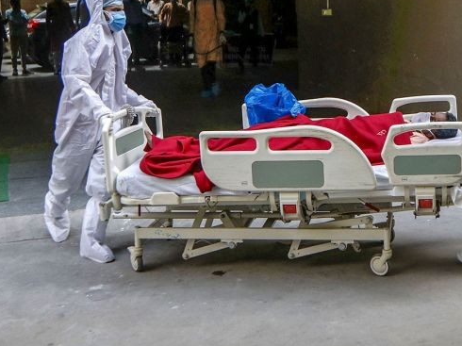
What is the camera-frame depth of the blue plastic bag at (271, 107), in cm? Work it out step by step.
Edge pixels: (247, 121), (306, 107)
Physical span parallel to the image plane: about 37.8 cm
Apparent span = sqrt((306 - 247)^2 + (121 - 107)^2) = 61 px
Focal length: about 750 px
Distance from the camera = focal length * physical span / apparent span = 750 * 37.8 / 61 = 464.8 cm
